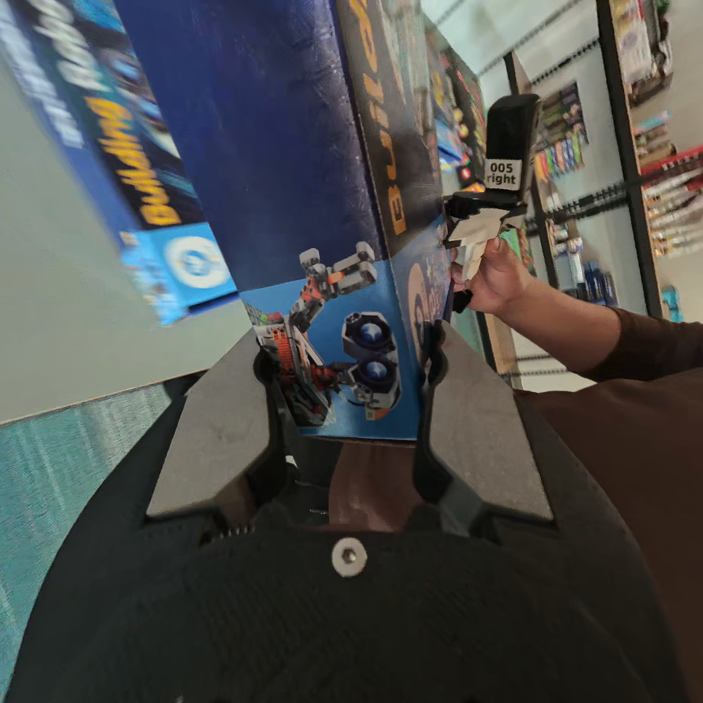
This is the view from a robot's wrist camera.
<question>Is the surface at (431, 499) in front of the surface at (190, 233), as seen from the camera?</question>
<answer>yes</answer>
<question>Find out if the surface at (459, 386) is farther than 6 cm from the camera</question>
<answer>yes</answer>
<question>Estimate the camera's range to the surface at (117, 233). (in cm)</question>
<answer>It's roughly 24.2 cm from the lens.</answer>
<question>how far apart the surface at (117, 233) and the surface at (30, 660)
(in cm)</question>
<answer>The distance is about 28.5 cm.</answer>
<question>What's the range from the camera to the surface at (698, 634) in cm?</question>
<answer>Maybe 13.6 cm.</answer>
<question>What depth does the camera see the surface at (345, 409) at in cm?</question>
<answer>Around 10.9 cm.</answer>
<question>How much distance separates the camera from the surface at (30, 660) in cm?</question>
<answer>4.2 cm, roughly.</answer>
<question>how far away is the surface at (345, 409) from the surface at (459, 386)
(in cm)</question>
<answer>Around 4.1 cm.</answer>
